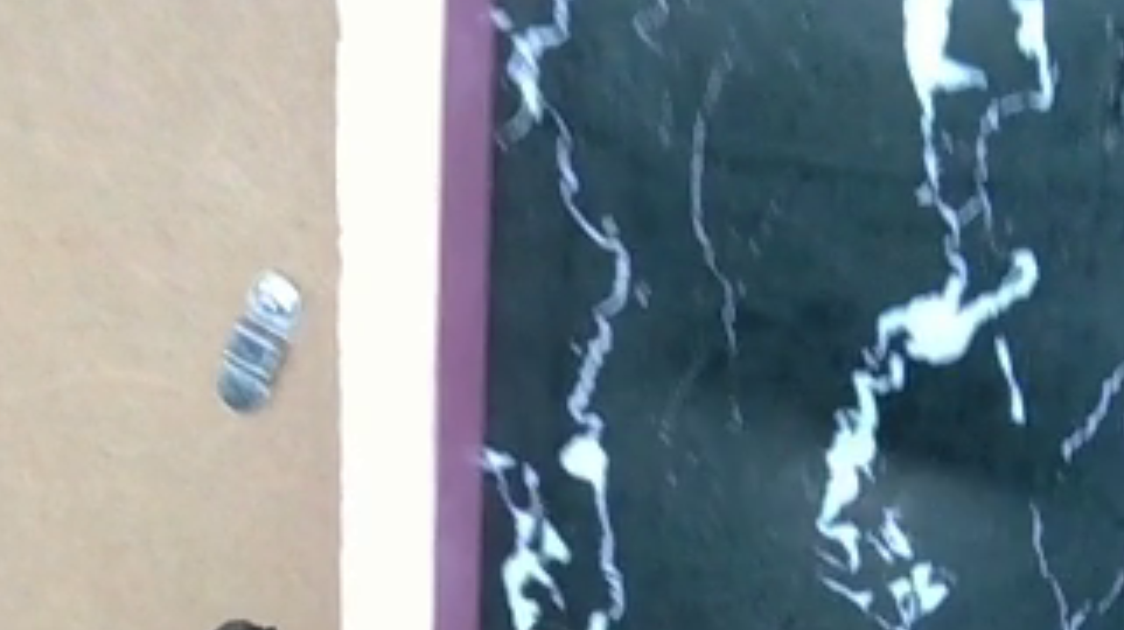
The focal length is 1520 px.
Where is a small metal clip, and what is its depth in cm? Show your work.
Location: (264, 330)
Opposite edges: (234, 410), (281, 278)
Size in pixels = √((281 − 234)² + (410 − 278)²) = 140 px
Real size ≈ 2.4 cm
Distance = focal length × real size / size in pixels = 1520 × 2.4 / 140 = 26.1 cm
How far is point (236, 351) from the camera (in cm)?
25.1
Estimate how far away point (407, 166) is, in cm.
21.5
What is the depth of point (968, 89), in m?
0.199
